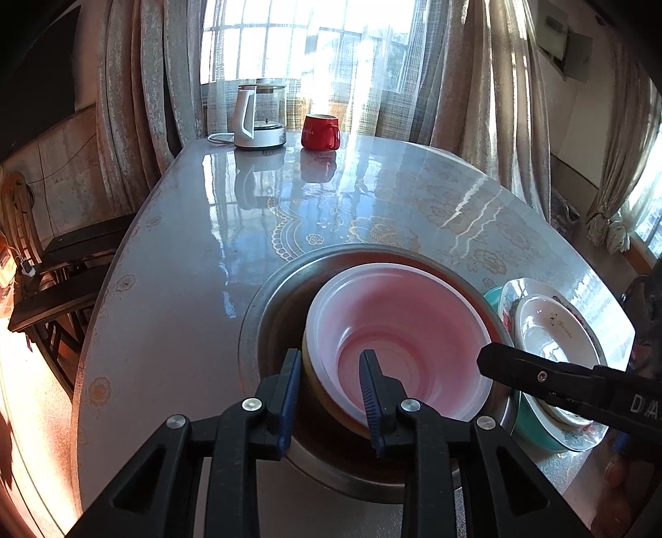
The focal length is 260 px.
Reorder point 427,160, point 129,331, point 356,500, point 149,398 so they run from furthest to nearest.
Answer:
1. point 427,160
2. point 129,331
3. point 149,398
4. point 356,500

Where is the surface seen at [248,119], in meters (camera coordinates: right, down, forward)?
(-0.171, -0.364, 0.439)

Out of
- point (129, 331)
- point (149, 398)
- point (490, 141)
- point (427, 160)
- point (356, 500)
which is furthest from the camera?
point (490, 141)

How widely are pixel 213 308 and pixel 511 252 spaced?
43.2 cm

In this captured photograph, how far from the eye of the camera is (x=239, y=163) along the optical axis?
1.469 ft

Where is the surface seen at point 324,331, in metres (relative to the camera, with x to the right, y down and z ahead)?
(-0.002, 0.023, 0.136)

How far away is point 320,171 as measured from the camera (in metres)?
0.444

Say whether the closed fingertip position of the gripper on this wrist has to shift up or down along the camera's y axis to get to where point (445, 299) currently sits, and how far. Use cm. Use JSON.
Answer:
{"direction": "up", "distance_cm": 2.7}

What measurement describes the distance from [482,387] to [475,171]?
0.839 m

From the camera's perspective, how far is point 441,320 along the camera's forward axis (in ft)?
0.530

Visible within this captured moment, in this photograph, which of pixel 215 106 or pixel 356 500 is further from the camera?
pixel 215 106

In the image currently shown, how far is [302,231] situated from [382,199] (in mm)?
167

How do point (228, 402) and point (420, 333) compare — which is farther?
point (420, 333)

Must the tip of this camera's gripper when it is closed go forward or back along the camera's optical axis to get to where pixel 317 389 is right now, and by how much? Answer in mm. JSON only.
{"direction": "back", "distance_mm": 22}

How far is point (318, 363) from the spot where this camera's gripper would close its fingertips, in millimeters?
18

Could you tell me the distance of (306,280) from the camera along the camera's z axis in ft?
0.530

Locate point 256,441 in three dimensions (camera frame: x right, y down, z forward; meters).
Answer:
(-0.021, 0.045, 0.063)

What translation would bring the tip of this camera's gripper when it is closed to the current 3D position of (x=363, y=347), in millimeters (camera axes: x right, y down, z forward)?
(25, 7, 46)

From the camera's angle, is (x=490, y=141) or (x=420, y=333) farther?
(x=490, y=141)

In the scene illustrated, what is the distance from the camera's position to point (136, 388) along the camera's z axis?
13.7 centimetres

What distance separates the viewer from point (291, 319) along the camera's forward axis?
0.146 m

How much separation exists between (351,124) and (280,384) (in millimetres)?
1123

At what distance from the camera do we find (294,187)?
1.239 feet

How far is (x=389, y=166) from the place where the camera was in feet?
1.744

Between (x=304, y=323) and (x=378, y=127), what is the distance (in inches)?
46.11

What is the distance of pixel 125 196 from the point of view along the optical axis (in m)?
0.818

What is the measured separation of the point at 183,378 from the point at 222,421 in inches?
4.54
